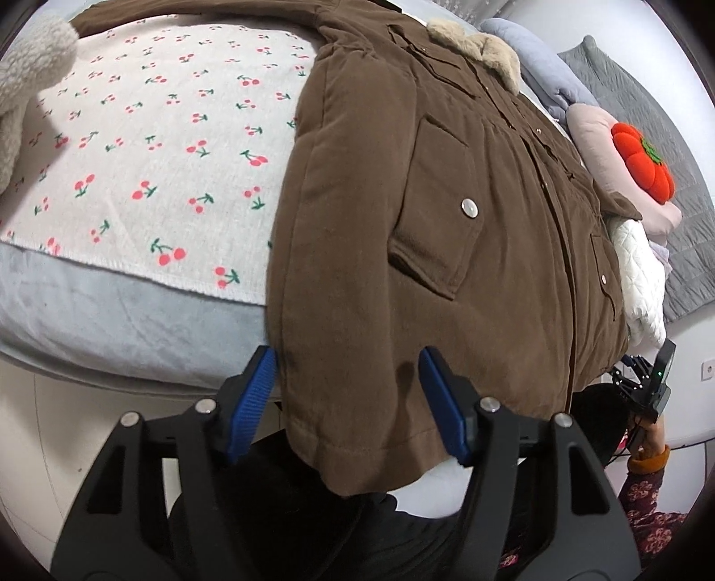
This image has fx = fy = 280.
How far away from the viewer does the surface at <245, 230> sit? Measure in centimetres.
13.1
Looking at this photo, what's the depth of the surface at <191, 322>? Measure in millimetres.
113
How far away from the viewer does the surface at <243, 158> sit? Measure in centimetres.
14.3
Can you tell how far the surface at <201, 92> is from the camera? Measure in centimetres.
14.5
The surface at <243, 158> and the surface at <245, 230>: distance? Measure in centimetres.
5.0
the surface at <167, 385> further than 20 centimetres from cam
no
